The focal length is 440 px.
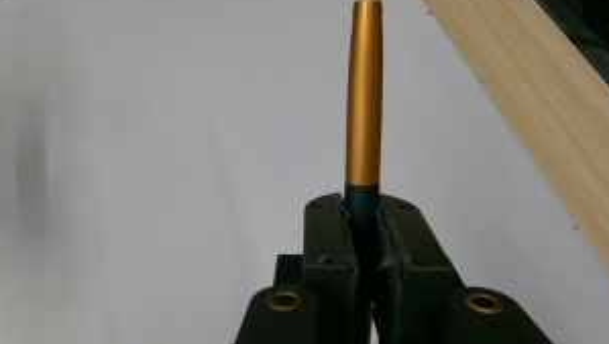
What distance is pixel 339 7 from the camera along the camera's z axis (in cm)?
37.8

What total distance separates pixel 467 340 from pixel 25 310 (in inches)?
11.86

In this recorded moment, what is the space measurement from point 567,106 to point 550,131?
0.092 feet

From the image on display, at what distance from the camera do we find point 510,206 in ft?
0.91

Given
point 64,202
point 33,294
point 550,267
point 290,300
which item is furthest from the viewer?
point 64,202

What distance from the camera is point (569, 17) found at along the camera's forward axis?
53.56 inches

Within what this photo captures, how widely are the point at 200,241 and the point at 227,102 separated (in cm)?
11.2

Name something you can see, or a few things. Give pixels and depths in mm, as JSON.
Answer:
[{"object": "brush", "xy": [363, 96], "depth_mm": 89}]

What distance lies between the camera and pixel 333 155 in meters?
0.31

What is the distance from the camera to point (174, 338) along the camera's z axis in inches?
10.10

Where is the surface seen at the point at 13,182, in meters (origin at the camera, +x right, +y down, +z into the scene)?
(-0.213, 0.008, 0.327)

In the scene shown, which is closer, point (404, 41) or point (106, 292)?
point (106, 292)

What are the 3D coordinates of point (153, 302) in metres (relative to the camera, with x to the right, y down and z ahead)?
(-0.092, 0.080, 0.269)

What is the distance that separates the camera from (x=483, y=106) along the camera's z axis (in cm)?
31.6

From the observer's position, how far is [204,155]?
0.32 m

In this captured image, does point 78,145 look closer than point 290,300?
No

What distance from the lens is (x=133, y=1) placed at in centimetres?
41.2

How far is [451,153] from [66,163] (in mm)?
277
